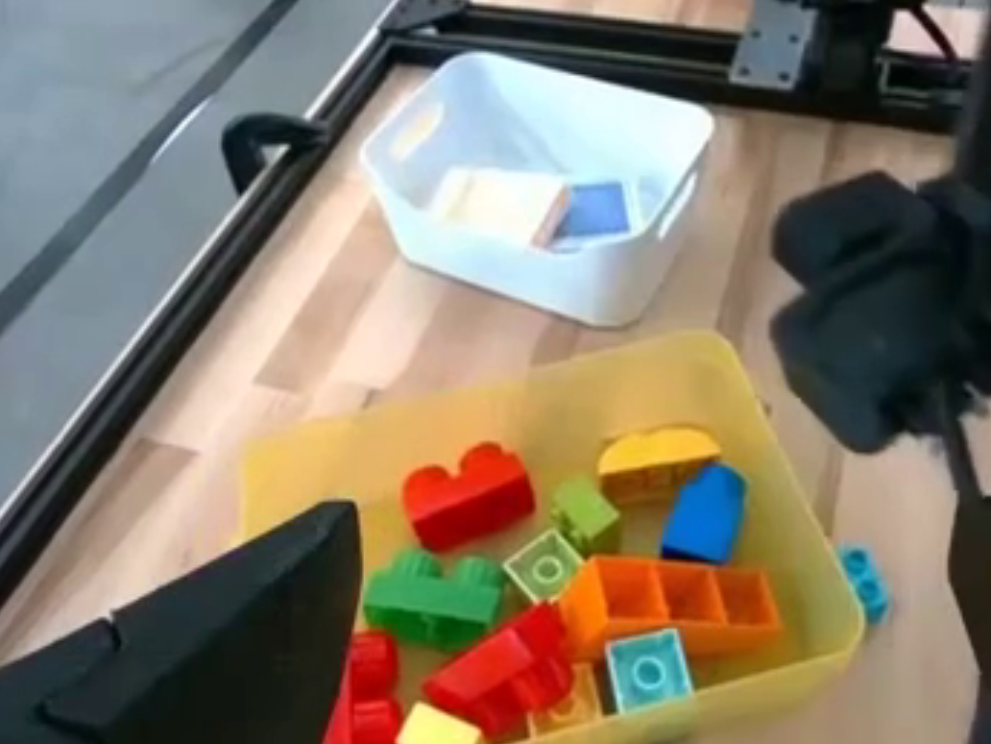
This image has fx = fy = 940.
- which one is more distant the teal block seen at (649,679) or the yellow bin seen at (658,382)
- The yellow bin.
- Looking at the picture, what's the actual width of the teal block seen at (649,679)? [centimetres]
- 3 centimetres.
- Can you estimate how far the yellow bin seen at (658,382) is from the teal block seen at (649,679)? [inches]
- 6 inches.
